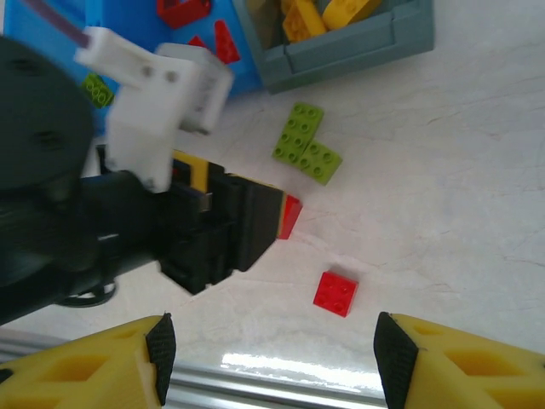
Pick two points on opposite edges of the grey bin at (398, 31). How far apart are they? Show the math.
Physical size ≈ 15.7 cm
Edge pixels: (249, 46), (433, 46)
Size in the image = 433 - 249 = 184 px
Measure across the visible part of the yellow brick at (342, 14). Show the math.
Physical size ≈ 4.7 cm
Edge pixels: (323, 14), (370, 14)
Size in the image = 370 - 323 = 47 px
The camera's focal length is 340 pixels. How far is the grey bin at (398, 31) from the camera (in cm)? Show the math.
Distance = focal length × physical size / size in the image = 340 × 15.7 / 184 = 29.0 cm
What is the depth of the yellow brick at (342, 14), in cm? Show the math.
Distance = focal length × physical size / size in the image = 340 × 4.7 / 47 = 34.0 cm
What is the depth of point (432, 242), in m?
0.29
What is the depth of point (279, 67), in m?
0.31
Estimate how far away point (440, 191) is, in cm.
29.3
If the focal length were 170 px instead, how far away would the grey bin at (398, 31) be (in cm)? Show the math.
Distance = focal length × physical size / size in the image = 170 × 15.7 / 184 = 14.5 cm
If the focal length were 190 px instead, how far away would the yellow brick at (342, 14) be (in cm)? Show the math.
Distance = focal length × physical size / size in the image = 190 × 4.7 / 47 = 19.0 cm
